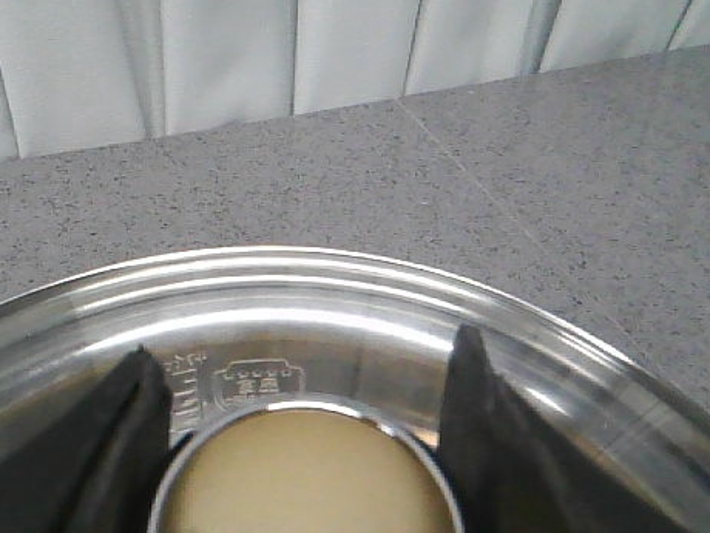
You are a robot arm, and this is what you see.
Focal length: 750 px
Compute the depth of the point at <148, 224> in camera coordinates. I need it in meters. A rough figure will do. around 0.44m
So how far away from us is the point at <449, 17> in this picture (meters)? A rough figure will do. around 0.56m
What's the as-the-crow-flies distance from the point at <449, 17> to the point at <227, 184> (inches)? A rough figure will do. around 8in
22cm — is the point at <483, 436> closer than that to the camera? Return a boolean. true
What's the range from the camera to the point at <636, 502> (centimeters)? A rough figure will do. around 8cm
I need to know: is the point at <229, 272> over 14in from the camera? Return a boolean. false
